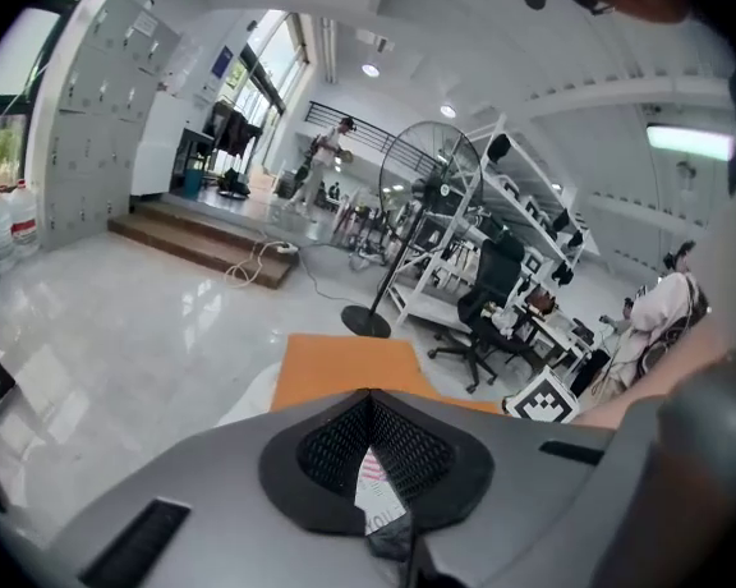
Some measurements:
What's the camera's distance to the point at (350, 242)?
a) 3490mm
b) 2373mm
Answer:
b)
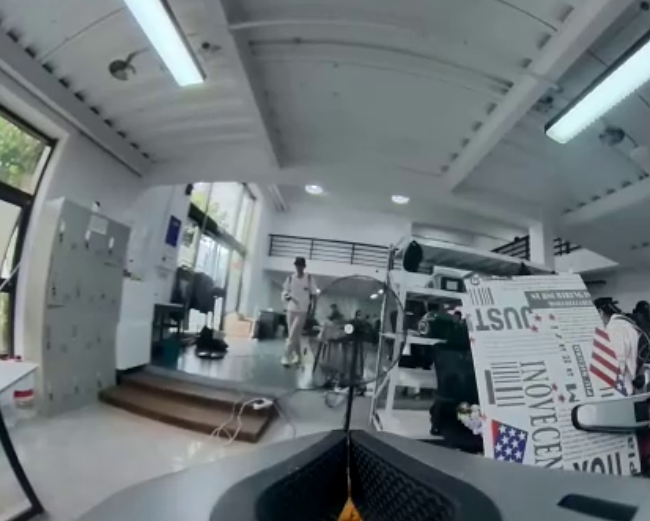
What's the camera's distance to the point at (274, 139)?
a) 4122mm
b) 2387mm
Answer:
b)
